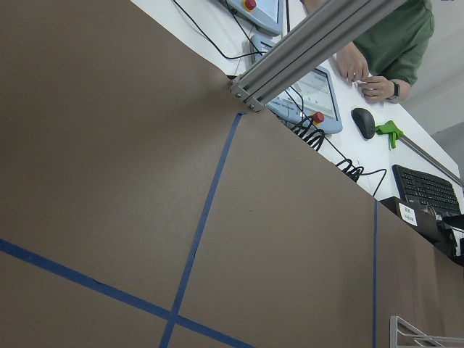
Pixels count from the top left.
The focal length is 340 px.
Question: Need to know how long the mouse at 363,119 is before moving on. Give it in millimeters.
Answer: 99 millimeters

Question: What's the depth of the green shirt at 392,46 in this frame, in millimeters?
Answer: 1288 millimeters

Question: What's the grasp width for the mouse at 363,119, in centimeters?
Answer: 5.7 centimeters

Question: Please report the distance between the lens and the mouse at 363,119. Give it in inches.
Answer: 41.4 inches

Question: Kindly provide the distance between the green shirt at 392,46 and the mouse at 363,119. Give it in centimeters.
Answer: 44.6 centimeters

